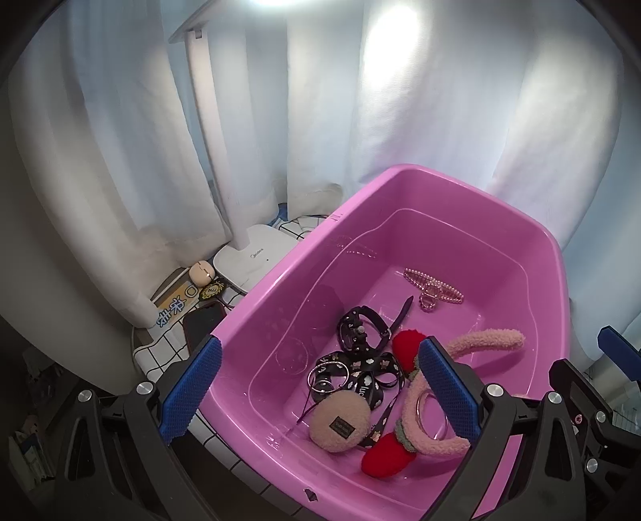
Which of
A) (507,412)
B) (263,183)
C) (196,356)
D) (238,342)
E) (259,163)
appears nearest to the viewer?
(507,412)

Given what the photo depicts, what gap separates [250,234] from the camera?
0.465 meters

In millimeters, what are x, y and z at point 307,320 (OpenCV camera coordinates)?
(-13, 53, 242)

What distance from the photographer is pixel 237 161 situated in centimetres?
35.4

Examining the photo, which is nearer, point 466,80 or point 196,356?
point 196,356

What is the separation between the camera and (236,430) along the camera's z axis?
0.351ft

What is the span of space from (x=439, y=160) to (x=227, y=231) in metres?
0.364

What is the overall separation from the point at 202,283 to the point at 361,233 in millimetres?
300

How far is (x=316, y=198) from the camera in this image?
469 mm

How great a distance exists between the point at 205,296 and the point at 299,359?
0.221m

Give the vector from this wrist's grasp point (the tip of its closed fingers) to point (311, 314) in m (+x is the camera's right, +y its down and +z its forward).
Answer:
(-0.009, 0.013, 0.114)

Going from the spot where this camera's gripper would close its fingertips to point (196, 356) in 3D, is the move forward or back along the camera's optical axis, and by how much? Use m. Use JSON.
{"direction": "back", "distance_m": 0.045}

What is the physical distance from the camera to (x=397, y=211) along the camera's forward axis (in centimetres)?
33.3

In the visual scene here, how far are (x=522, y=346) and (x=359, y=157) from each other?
0.294m

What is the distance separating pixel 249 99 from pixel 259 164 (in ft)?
0.410

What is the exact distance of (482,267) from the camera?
309 millimetres

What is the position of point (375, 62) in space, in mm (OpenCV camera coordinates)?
(60, -221, 192)

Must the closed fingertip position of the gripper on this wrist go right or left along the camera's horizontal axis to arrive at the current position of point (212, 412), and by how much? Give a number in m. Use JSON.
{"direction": "left", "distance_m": 0.062}

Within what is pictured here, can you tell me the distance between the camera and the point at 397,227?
0.349 m

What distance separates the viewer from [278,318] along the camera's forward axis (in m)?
0.195

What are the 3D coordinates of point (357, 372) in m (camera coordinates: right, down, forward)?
(0.048, 0.133, 0.288)

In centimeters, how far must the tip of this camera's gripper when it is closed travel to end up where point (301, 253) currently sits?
8.0

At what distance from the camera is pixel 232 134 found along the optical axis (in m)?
0.317

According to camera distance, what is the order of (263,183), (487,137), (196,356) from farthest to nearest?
(263,183) → (487,137) → (196,356)

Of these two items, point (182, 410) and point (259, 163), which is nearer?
point (182, 410)

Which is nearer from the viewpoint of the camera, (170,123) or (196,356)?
(196,356)

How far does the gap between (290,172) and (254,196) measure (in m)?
0.084
